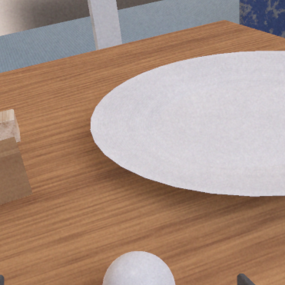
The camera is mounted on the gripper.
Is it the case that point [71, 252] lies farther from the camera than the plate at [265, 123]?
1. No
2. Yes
1.
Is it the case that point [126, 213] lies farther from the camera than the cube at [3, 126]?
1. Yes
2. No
2.
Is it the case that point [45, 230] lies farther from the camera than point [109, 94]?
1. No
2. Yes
1.
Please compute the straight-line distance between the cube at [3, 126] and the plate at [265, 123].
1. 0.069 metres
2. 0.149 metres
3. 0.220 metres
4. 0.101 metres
3.
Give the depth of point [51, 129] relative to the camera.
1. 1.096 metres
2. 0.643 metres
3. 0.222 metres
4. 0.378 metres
4.
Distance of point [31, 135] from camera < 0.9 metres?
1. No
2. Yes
2.
